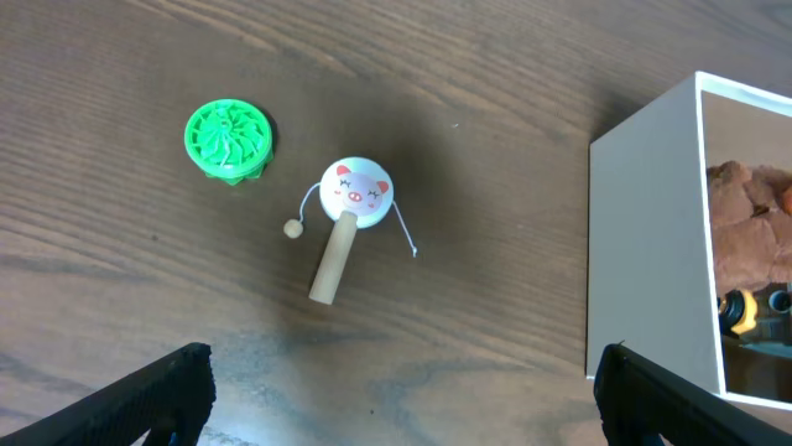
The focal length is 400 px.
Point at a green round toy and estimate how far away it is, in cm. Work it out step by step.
Location: (227, 131)
Opposite edges: (186, 144), (271, 139)
Size in pixels = sqrt((271 - 186)**2 + (144 - 139)**2) = 85 px
Physical size ~ 5.0 cm
Depth = focal length * physical size / size in pixels = 400 * 5.0 / 85 = 23.5 cm
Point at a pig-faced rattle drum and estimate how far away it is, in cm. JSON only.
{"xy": [355, 186], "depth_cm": 27.2}
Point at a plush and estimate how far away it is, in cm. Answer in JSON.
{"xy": [749, 191], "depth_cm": 25.8}
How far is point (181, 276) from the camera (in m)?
0.244
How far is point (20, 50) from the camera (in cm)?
26.1
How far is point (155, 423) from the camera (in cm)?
7.6
